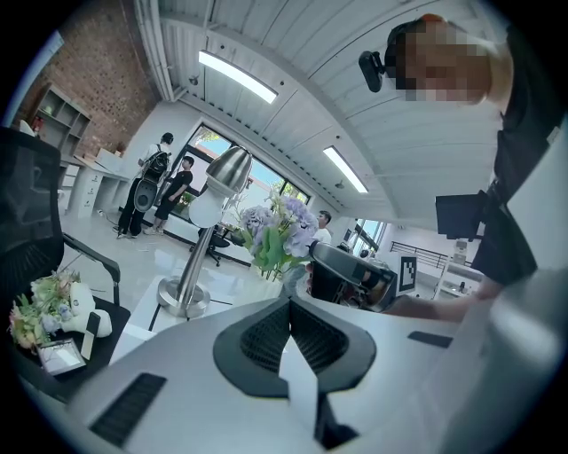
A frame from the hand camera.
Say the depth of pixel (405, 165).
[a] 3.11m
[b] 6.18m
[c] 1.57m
c

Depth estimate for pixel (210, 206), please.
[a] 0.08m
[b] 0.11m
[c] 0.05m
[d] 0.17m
d

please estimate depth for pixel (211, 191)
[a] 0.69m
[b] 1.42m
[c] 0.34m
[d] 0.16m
d

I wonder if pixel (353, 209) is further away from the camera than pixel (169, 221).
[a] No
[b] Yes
b

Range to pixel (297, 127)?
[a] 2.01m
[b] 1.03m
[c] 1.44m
a

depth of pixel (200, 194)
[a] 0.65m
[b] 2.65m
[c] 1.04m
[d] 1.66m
b

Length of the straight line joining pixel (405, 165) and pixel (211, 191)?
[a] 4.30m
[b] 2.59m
b

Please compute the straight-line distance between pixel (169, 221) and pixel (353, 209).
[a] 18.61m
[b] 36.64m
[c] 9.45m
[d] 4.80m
d

